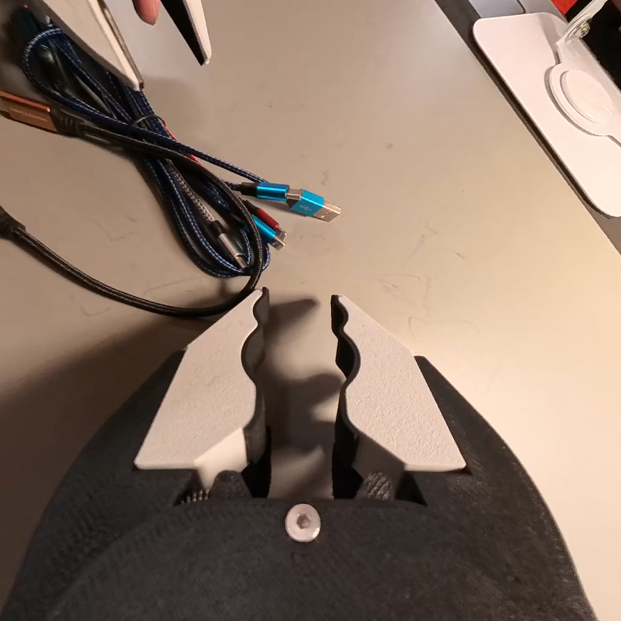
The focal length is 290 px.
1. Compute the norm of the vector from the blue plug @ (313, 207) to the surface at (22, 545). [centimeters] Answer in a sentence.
The blue plug @ (313, 207) and the surface at (22, 545) are 18.9cm apart.
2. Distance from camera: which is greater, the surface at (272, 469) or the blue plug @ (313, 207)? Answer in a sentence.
Of the pair the surface at (272, 469) and the blue plug @ (313, 207), the one farther out is the blue plug @ (313, 207).
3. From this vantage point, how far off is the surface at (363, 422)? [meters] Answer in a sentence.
The camera is separated from the surface at (363, 422) by 0.072m.
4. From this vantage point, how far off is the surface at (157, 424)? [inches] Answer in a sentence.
In camera coordinates, the surface at (157, 424) has a depth of 2.7in.
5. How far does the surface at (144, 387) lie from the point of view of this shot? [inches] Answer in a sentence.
The estimated depth of the surface at (144, 387) from the camera is 3.1in.
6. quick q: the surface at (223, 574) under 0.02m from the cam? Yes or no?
No.
